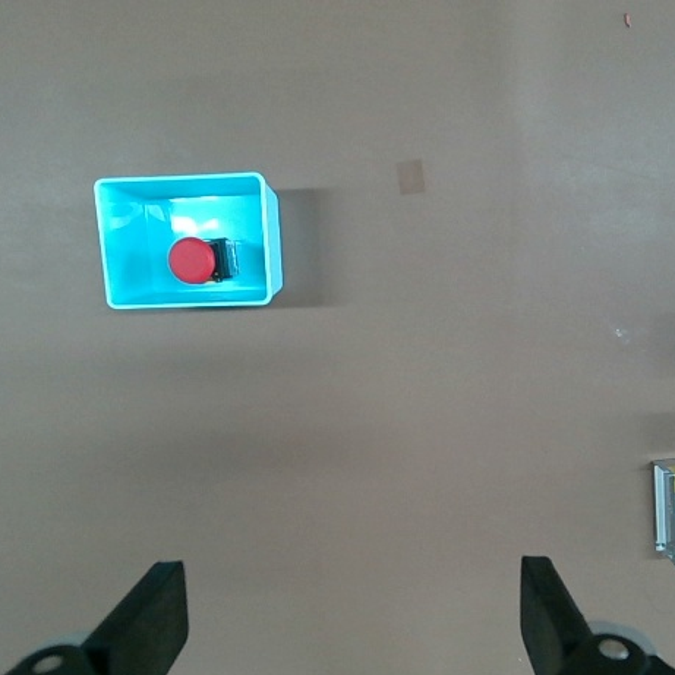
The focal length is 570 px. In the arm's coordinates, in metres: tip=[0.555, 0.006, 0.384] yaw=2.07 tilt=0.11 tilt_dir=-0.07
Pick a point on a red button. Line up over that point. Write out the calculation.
Red button: pixel (191, 261)
Spot straight below the gripper: (406, 348)
Error right in the picture ≈ -0.175 m
Error up in the picture ≈ 0.087 m
Picture right, in the arm's axes = (cos(yaw), sin(yaw)) = (cos(2.07), sin(2.07)) = (-0.479, 0.878)
Picture up, in the arm's axes = (-sin(yaw), cos(yaw)) = (-0.878, -0.479)
Move = error right × picture right + error up × picture up = -0.175 × (-0.479, 0.878) + 0.087 × (-0.878, -0.479) = (0.007, -0.195) m
Target = tip + move = (0.555, 0.006) + (0.007, -0.195) = (0.562, -0.189) m
Length of the move = √(0.007² + (-0.195)²) = 0.195 m
Already lined up (within 0.02 m)? 0.195 ≥ 0.02, so no
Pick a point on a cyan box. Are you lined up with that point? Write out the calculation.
Cyan box: pixel (110, 246)
Spot straight below the gripper: (406, 348)
Error right in the picture ≈ -0.251 m
Error up in the picture ≈ 0.102 m
Picture right, in the arm's axes = (cos(yaw), sin(yaw)) = (cos(2.07), sin(2.07)) = (-0.479, 0.878)
Picture up, in the arm's axes = (-sin(yaw), cos(yaw)) = (-0.878, -0.479)
Move = error right × picture right + error up × picture up = -0.251 × (-0.479, 0.878) + 0.102 × (-0.878, -0.479) = (0.031, -0.269) m
Target = tip + move = (0.555, 0.006) + (0.031, -0.269) = (0.586, -0.263) m
Length of the move = √(0.031² + (-0.269)²) = 0.271 m
Lined up (within 0.02 m)? 0.271 ≥ 0.02, so no
